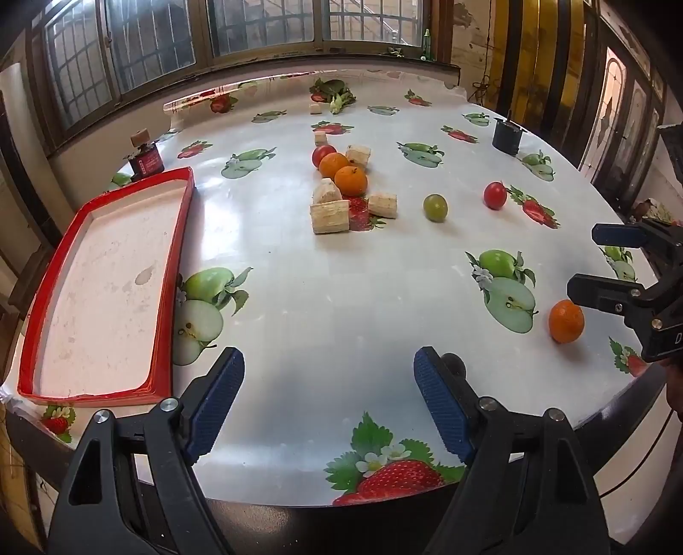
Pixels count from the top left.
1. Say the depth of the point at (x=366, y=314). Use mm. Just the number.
186
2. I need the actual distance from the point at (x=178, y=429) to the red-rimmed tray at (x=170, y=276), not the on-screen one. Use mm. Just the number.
157
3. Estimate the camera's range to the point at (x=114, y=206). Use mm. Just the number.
287
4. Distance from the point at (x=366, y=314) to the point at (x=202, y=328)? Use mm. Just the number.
124
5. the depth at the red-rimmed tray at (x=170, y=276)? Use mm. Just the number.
187
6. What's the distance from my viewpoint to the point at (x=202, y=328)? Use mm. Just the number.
182
